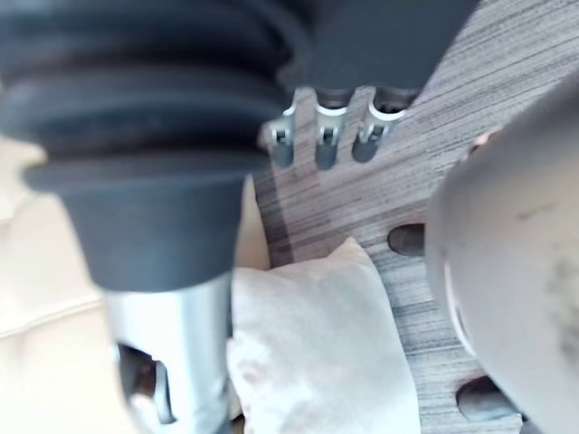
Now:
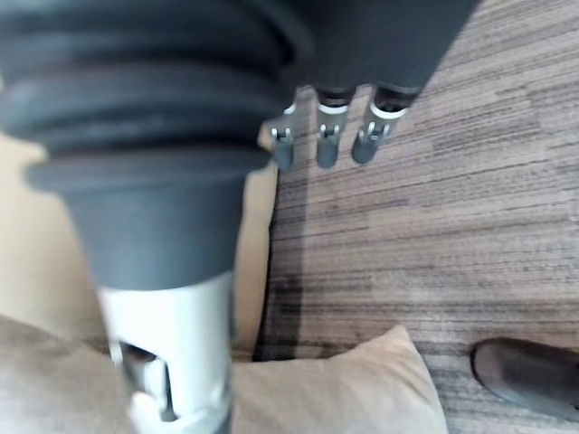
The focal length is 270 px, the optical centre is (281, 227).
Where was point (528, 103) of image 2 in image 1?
hidden
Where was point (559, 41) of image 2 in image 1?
hidden
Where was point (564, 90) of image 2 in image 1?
hidden
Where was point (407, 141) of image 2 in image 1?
hidden
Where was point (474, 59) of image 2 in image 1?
hidden
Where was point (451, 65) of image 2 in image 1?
hidden
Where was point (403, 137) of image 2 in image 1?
hidden
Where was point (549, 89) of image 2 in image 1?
hidden
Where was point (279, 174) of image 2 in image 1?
hidden
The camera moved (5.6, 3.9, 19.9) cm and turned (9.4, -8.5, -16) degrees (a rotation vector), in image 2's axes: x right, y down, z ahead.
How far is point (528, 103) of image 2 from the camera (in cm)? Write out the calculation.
In image 1: hidden, so can't triangulate
Depth by eye ≈ 36.3 cm
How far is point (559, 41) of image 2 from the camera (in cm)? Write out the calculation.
In image 1: hidden, so can't triangulate
Depth by eye ≈ 37.7 cm
